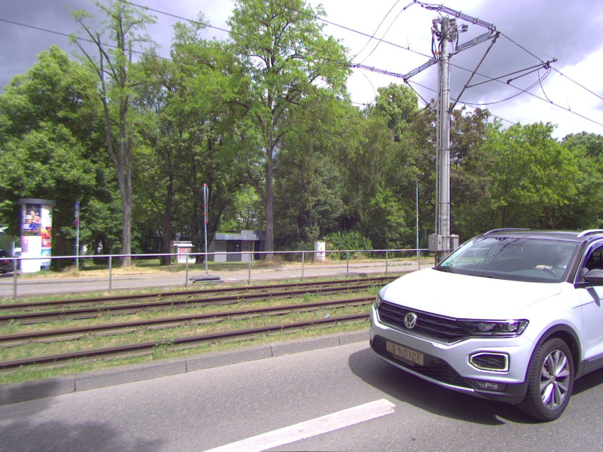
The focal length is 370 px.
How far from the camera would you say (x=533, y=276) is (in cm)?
377

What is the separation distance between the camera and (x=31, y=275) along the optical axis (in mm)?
18416

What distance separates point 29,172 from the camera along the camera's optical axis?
851 inches

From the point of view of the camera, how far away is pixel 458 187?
90.9 feet

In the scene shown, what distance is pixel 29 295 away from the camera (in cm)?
889

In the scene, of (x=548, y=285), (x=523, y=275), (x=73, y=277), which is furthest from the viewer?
(x=73, y=277)

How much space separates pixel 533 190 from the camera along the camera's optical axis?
32.7 metres

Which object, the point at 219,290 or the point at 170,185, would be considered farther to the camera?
the point at 170,185

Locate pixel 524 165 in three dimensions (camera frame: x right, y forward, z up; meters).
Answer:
(19.84, 32.70, 5.17)

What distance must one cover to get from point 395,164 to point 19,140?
25.1 m

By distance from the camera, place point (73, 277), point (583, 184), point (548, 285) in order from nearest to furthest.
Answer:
point (548, 285) < point (73, 277) < point (583, 184)

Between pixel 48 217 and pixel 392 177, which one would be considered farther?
pixel 392 177

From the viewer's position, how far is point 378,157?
29649 millimetres

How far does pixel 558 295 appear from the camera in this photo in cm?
321

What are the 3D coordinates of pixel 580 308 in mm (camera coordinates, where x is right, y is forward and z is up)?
(2529, 3320, -719)

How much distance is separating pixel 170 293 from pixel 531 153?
3373 cm

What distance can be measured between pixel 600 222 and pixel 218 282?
184ft

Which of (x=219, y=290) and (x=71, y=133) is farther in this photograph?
(x=71, y=133)

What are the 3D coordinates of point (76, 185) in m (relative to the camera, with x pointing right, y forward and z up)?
(-13.79, 22.98, 2.40)

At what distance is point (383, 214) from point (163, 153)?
61.9 feet

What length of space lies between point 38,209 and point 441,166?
2085cm

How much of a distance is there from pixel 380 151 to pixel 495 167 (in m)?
11.5

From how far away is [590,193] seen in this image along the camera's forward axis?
41405 mm
